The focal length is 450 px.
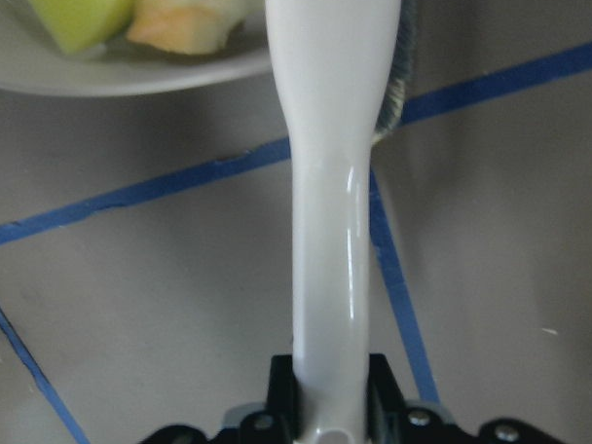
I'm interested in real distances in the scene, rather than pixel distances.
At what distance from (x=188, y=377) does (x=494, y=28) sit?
240mm

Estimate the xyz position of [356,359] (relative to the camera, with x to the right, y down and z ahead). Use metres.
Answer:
(0.017, 0.039, 0.129)

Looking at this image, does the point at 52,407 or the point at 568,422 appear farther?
the point at 52,407

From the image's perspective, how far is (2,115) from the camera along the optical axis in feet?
0.725

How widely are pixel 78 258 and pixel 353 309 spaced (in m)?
0.184

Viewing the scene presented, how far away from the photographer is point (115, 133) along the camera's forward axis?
21.5 centimetres

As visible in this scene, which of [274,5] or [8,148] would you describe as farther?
[8,148]

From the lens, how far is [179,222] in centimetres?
22.9

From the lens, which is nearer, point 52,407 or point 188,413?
point 188,413

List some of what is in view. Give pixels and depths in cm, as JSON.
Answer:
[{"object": "sponge", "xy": [80, 10], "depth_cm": 15.8}]

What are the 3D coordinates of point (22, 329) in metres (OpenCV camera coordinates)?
(-0.170, 0.067, 0.280)

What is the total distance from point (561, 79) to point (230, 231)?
0.513ft

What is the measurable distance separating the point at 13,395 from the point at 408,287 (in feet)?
0.912

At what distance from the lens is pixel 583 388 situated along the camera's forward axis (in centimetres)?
22.8

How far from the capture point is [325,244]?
124 millimetres

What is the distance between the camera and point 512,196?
0.639ft

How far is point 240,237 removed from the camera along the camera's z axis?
226 millimetres

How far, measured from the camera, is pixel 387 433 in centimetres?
12.2
